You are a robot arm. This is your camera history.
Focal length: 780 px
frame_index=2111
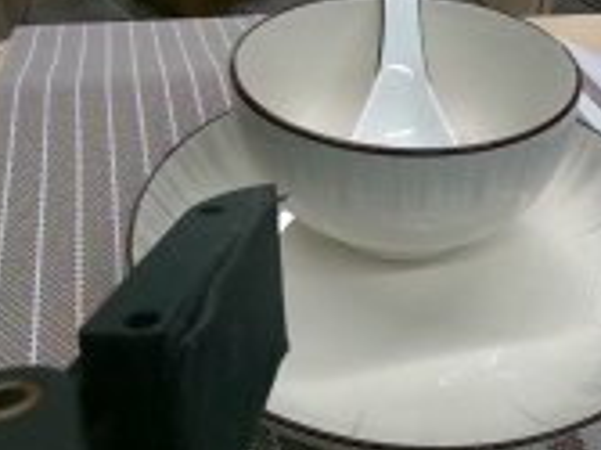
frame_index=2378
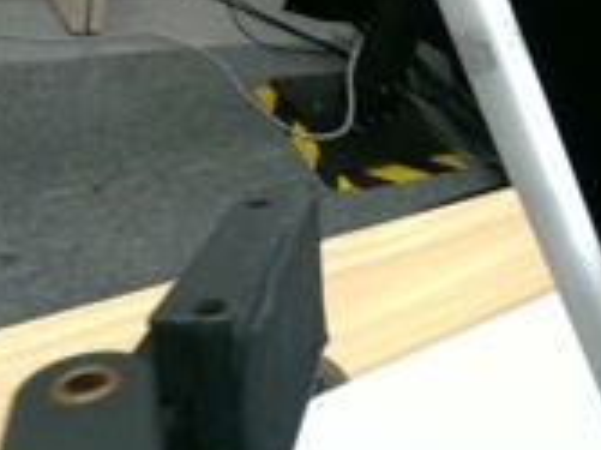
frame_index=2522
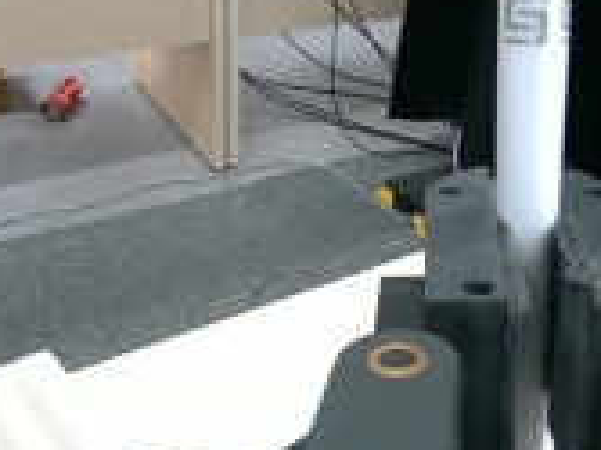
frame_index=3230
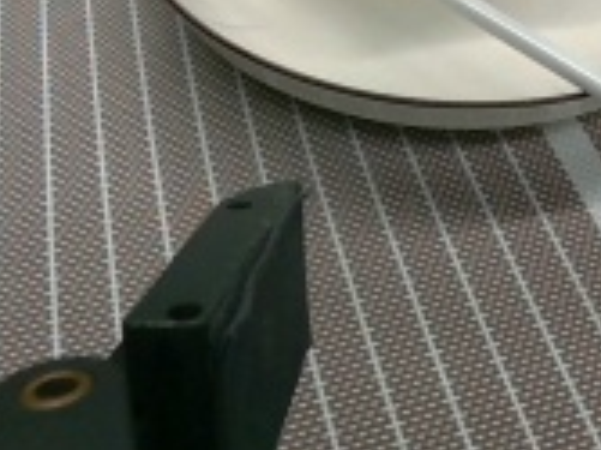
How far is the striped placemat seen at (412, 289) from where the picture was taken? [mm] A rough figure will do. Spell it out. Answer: One hundred eighty-one millimetres.
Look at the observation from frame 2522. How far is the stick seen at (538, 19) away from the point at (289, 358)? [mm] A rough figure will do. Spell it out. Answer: Four hundred twenty-one millimetres.
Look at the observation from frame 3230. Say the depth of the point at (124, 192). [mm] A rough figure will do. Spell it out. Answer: Two hundred seven millimetres.
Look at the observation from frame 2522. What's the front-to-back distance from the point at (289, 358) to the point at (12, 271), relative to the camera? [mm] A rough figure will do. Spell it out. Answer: One thousand ninety-nine millimetres.
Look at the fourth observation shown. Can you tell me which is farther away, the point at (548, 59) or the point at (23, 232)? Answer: The point at (23, 232).
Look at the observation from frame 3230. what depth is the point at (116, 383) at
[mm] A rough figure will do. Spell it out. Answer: Seventy-two millimetres.
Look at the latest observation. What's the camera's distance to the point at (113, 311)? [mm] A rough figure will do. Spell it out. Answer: One hundred eighty-seven millimetres.
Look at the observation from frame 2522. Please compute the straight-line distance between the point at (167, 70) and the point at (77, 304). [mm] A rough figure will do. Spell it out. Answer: Seven hundred forty-eight millimetres.
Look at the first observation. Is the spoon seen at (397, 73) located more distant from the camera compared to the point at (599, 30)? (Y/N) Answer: N.
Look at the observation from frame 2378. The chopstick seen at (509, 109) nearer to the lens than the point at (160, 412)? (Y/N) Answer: N.
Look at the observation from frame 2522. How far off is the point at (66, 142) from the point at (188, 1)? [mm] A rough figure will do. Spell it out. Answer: Five hundred thirty-eight millimetres.
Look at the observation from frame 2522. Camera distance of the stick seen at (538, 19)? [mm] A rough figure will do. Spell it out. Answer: Eighty-three millimetres.
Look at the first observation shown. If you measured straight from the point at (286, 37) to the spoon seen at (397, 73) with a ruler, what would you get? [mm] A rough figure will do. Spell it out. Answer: Forty-two millimetres.
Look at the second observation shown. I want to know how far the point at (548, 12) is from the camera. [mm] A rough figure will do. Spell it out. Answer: One thousand two hundred sixty-six millimetres.
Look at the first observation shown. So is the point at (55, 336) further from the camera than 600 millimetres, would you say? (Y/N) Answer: N.
